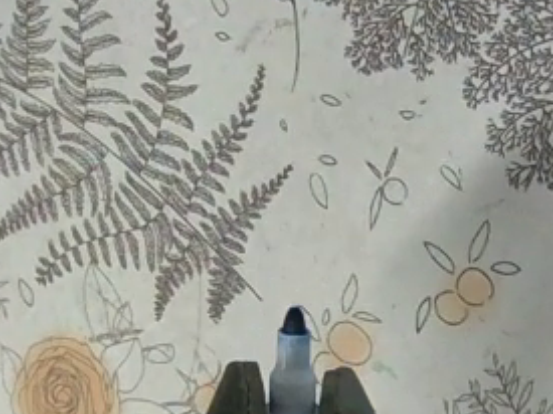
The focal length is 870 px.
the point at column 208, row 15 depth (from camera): 246 mm
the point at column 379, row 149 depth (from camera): 224 mm
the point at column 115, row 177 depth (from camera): 261 mm
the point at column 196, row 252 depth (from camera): 249 mm
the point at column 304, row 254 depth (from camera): 233 mm
